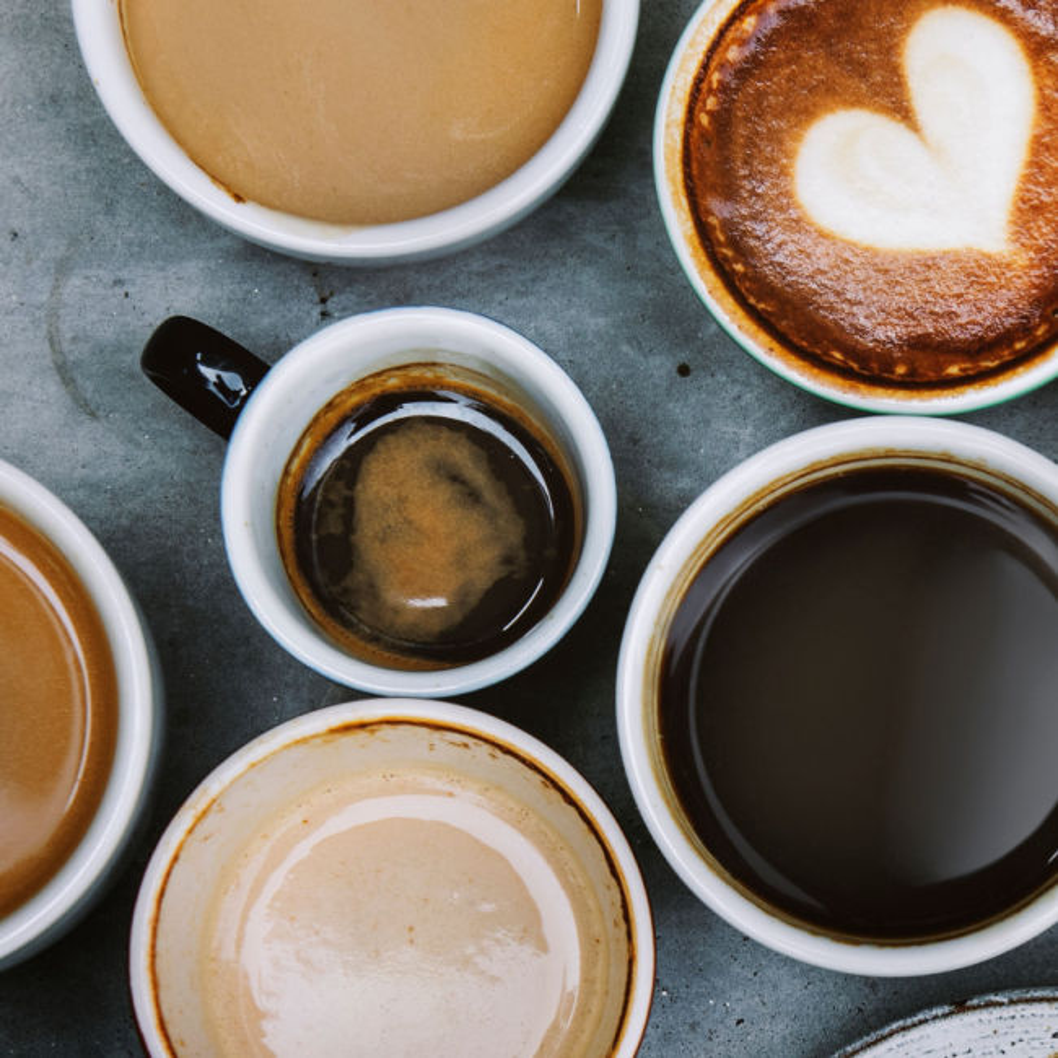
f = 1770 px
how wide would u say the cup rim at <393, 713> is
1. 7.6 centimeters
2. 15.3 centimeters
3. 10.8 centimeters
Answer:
1
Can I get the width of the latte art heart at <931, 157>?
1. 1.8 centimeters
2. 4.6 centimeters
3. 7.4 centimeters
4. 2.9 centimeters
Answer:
2
